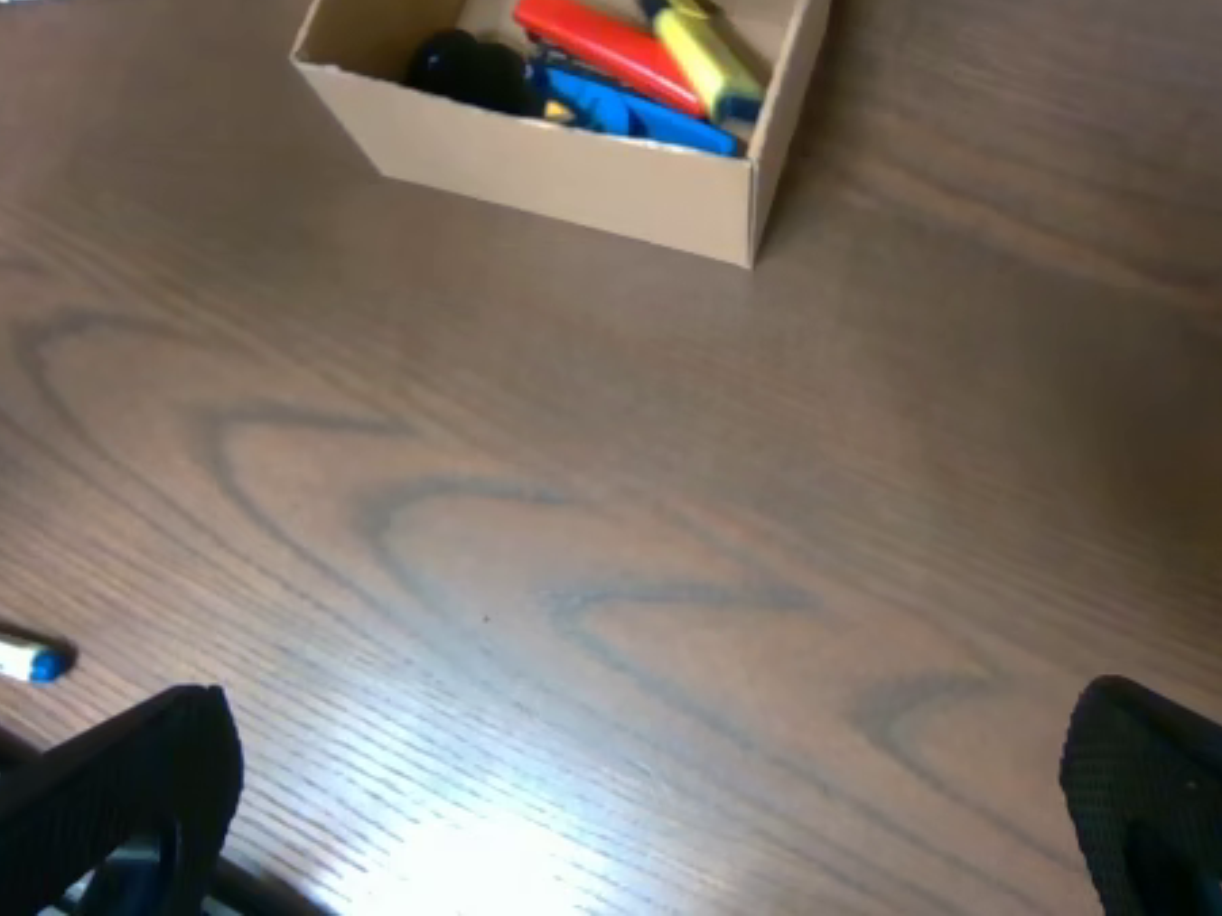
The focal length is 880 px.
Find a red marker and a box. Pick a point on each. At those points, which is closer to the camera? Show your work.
Red marker: pixel (562, 23), depth ≈ 40.2 cm
Box: pixel (684, 199), depth ≈ 35.9 cm
Depths: 35.9 < 40.2
Answer: box
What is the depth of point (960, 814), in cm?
35.2
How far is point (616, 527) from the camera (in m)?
0.390
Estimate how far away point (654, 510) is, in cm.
39.0
